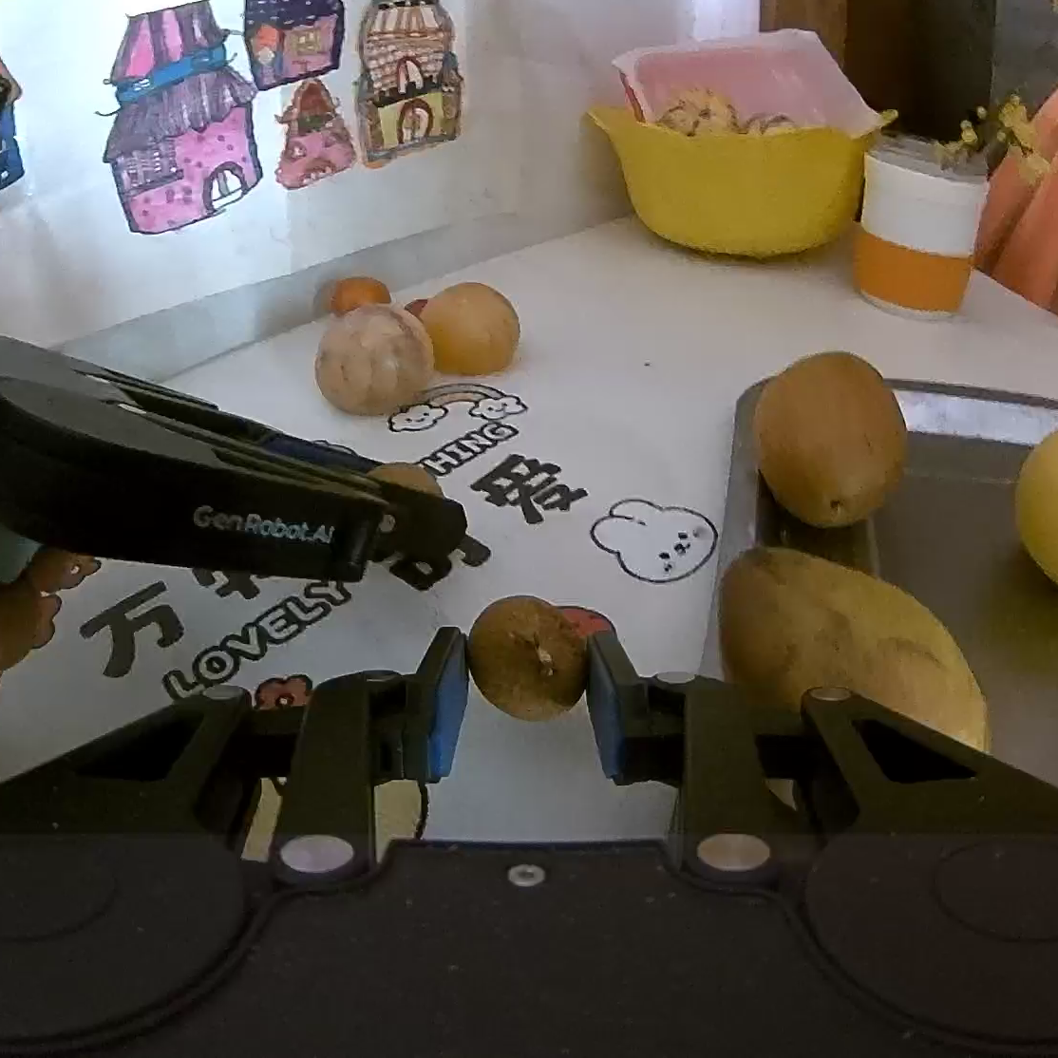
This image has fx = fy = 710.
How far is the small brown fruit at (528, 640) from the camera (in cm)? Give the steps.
True span ≈ 2.4 cm
Edges: (528, 596), (528, 720)
Apparent span = 720 − 596 = 124 px
Distance from the camera = focal length × true span / apparent span = 710 × 2.4 / 124 = 13.7 cm
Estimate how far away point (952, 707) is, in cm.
11.6
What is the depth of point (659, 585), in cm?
21.6
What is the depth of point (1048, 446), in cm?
18.9
